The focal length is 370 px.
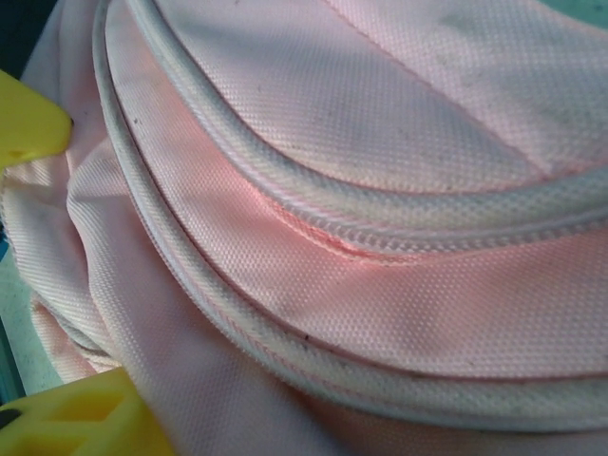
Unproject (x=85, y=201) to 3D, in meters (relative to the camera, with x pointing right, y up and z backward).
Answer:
(-0.058, 0.008, -0.098)

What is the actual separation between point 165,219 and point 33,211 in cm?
5.8

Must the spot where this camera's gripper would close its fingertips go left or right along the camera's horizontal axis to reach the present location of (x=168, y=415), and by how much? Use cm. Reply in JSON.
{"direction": "left", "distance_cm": 2.6}

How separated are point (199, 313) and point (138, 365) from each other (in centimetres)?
1.5

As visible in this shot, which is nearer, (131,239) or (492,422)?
(492,422)

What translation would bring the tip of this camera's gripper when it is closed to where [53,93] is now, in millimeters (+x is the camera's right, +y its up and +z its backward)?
(-93, 85, -41)

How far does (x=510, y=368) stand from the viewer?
0.062m

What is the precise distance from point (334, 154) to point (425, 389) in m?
0.045

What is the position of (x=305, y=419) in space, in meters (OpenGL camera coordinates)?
(0.000, -0.035, -0.069)

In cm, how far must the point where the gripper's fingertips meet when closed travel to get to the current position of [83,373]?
6.5

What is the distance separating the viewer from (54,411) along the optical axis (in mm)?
65

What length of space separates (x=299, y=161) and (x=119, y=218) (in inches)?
2.06

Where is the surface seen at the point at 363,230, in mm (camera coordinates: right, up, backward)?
(11, 0, -71)

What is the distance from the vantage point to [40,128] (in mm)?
121

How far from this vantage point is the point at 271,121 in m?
0.074

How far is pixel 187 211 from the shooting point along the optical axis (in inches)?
3.20

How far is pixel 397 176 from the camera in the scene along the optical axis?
0.226 ft

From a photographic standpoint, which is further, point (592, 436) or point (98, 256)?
point (98, 256)

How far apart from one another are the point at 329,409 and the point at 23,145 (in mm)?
121

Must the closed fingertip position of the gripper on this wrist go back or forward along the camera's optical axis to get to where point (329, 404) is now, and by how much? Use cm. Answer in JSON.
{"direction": "back", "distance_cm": 2.4}

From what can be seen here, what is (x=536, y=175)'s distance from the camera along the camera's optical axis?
63 millimetres

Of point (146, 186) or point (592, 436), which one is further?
point (146, 186)

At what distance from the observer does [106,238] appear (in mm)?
89

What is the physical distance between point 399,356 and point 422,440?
1.5cm

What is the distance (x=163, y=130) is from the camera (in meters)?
0.090
